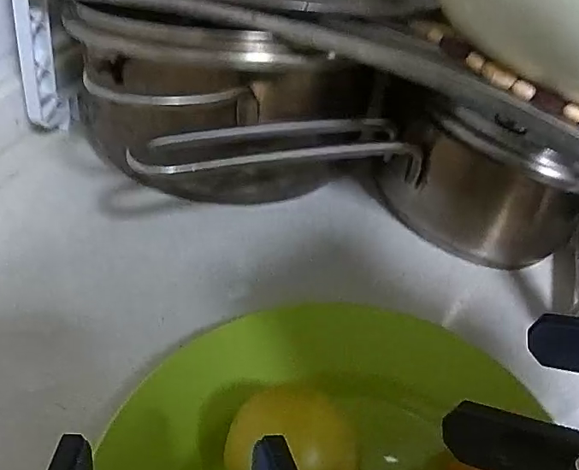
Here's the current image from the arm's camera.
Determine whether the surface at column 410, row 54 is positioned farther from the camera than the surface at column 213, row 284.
no
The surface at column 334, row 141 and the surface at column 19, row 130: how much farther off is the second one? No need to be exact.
0.04 m
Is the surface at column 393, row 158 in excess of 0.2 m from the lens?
yes
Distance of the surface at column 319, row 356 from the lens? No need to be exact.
0.23 m
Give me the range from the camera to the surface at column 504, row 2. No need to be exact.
0.20 m
